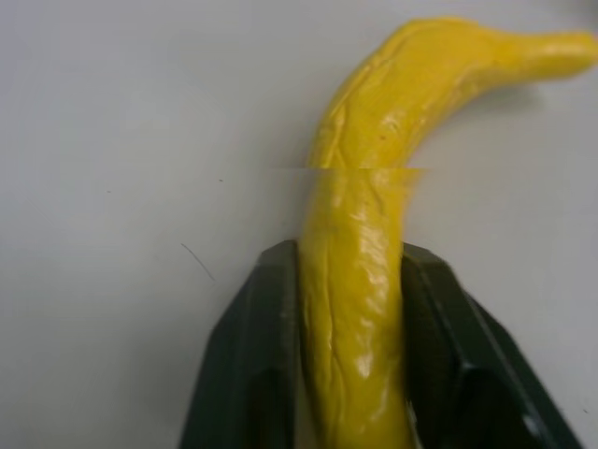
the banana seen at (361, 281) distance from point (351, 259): 0.2 inches
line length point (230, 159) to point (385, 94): 2.0 inches
